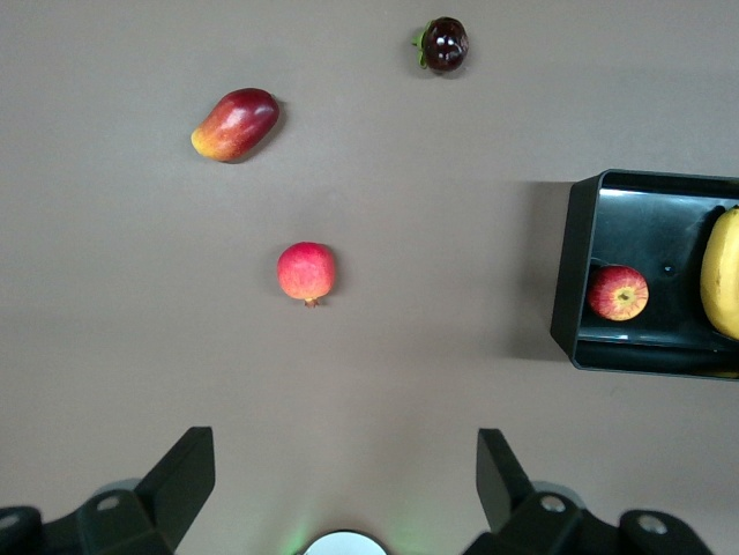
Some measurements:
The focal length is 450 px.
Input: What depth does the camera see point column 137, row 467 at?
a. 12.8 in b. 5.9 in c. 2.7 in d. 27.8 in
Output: d
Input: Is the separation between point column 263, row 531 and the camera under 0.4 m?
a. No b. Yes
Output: a
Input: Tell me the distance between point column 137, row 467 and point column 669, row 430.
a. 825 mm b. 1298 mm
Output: a
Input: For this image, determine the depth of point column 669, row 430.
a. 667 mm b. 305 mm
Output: a
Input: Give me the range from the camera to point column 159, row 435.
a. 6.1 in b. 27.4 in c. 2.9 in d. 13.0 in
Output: b
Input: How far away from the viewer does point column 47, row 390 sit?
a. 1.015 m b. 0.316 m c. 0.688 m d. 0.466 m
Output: c
